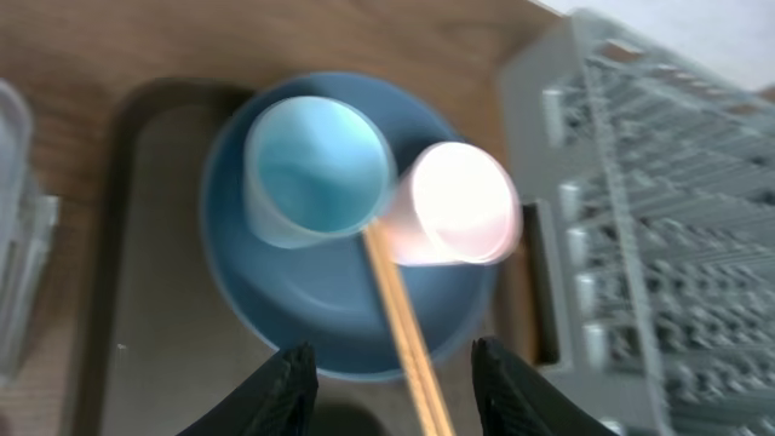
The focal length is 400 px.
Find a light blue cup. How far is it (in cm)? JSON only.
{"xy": [297, 168], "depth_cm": 28.3}
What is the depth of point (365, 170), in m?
0.229
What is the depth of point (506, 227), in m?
0.255
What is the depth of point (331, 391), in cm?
26.1
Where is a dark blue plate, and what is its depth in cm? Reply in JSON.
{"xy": [299, 292], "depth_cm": 26.6}
